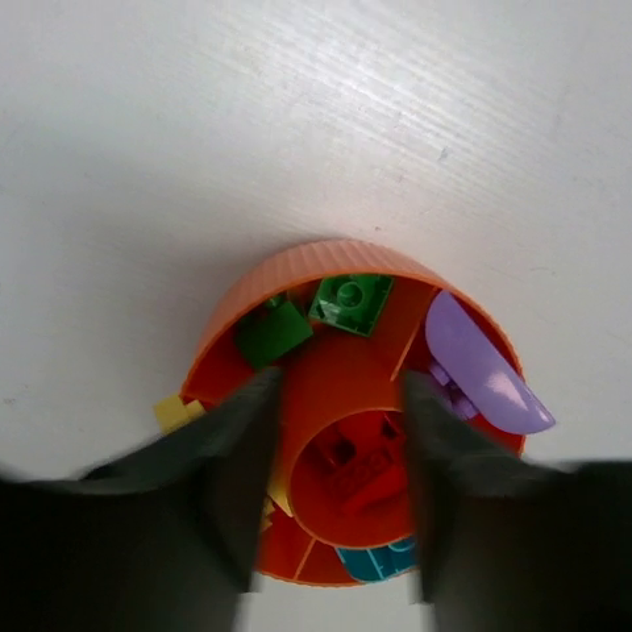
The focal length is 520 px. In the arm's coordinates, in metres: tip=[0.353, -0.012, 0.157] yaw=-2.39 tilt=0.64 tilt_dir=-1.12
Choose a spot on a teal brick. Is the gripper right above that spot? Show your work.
Teal brick: pixel (370, 564)
Where the gripper would land: (299, 293)
Error right in the picture ≈ 0.021 m
Error up in the picture ≈ -0.108 m
Picture right, in the arm's axes = (cos(yaw), sin(yaw)) = (cos(-2.39), sin(-2.39)) = (-0.731, -0.683)
Picture up, in the arm's axes = (-sin(yaw), cos(yaw)) = (0.683, -0.731)
Move = error right × picture right + error up × picture up = 0.021 × (-0.731, -0.683) + (-0.108) × (0.683, -0.731) = (-0.089, 0.065) m
New position = tip + move = (0.353, -0.012) + (-0.089, 0.065) = (0.264, 0.053) m
Length of the move = √((-0.089)² + 0.065²) = 0.110 m
Lined up (within 0.02 m)? 0.110 ≥ 0.02, so no
